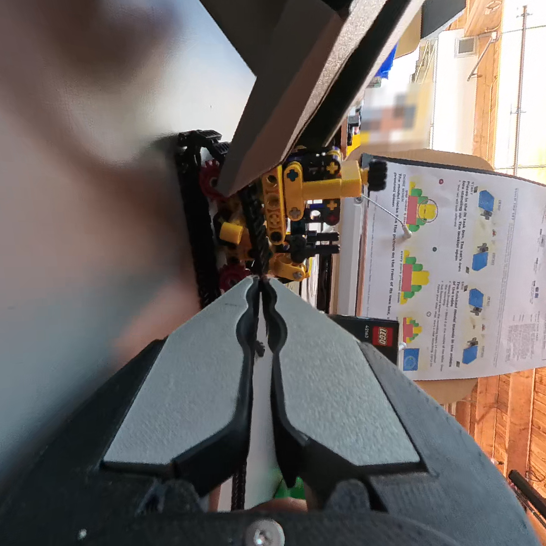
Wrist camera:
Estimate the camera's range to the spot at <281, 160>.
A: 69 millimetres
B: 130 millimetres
B
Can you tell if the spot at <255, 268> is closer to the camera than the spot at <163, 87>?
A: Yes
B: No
B
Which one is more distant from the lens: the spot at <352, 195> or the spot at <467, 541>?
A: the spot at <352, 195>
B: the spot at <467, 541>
A
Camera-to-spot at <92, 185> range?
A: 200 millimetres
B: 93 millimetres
B
